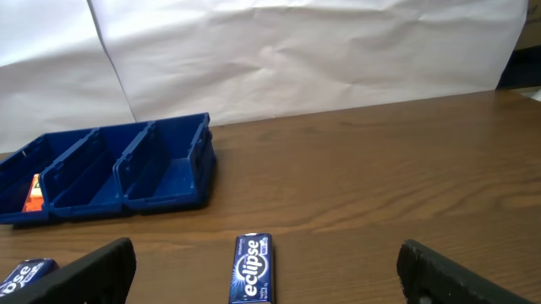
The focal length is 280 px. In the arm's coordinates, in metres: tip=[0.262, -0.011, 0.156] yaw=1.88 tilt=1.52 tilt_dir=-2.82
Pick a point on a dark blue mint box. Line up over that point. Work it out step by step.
Dark blue mint box: at (252, 283)
Where the gripper would land: below the picture
Error right in the picture ~ -0.038 m
Error up in the picture ~ 0.086 m
Picture right, in the arm's axes = (cos(yaw), sin(yaw)) = (cos(1.88), sin(1.88)) = (-0.304, 0.953)
Picture up, in the arm's axes = (-sin(yaw), cos(yaw)) = (-0.953, -0.304)
Move = error right * picture right + error up * picture up = -0.038 * (-0.304, 0.953) + 0.086 * (-0.953, -0.304) = (-0.070, -0.062) m
Goal = tip + move = (0.262, -0.011) + (-0.070, -0.062) = (0.192, -0.073) m
Length of the move = sqrt((-0.070)**2 + (-0.062)**2) = 0.094 m
Lined up to begin with (within 0.02 m)? 0.094 >= 0.02, so no
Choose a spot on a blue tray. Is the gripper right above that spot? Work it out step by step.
Blue tray: at (113, 169)
Where the gripper would land: below the picture
Error right in the picture ~ -0.216 m
Error up in the picture ~ 0.216 m
Picture right, in the arm's axes = (cos(yaw), sin(yaw)) = (cos(1.88), sin(1.88)) = (-0.304, 0.953)
Picture up, in the arm's axes = (-sin(yaw), cos(yaw)) = (-0.953, -0.304)
Move = error right * picture right + error up * picture up = -0.216 * (-0.304, 0.953) + 0.216 * (-0.953, -0.304) = (-0.140, -0.272) m
Goal = tip + move = (0.262, -0.011) + (-0.140, -0.272) = (0.122, -0.283) m
Length of the move = sqrt((-0.140)**2 + (-0.272)**2) = 0.306 m
Lined up (within 0.02 m)? 0.306 >= 0.02, so no
